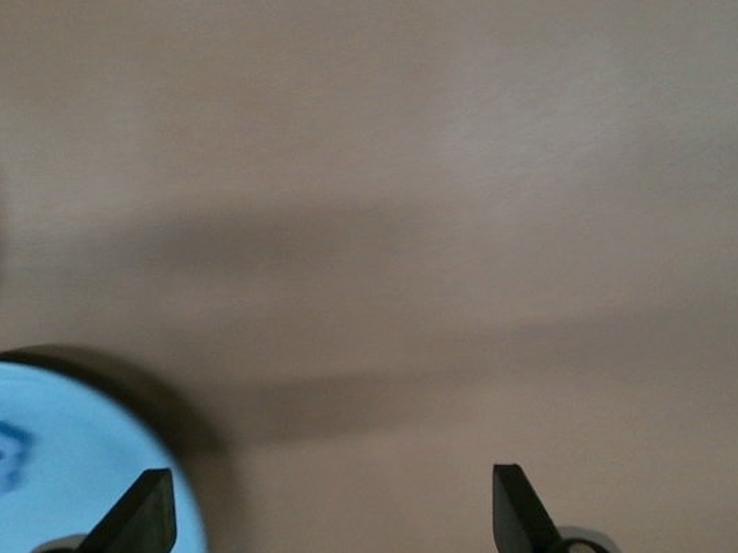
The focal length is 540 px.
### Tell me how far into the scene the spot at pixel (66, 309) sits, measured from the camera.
0.267 metres

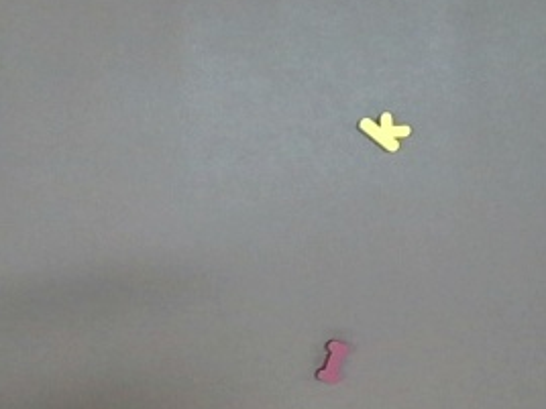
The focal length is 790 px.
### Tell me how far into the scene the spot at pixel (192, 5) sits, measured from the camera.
0.572 metres

